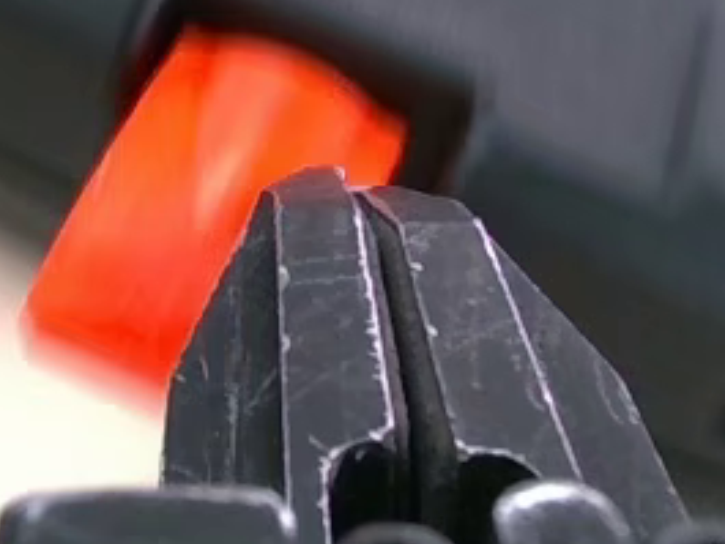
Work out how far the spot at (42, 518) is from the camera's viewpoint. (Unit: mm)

51 mm

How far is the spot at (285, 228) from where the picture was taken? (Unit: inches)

3.4 in

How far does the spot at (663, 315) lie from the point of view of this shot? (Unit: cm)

12.4 cm

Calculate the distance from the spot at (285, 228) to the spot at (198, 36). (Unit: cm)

4.5 cm

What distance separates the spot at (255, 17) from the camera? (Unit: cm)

12.1 cm

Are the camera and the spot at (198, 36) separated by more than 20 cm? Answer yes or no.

No

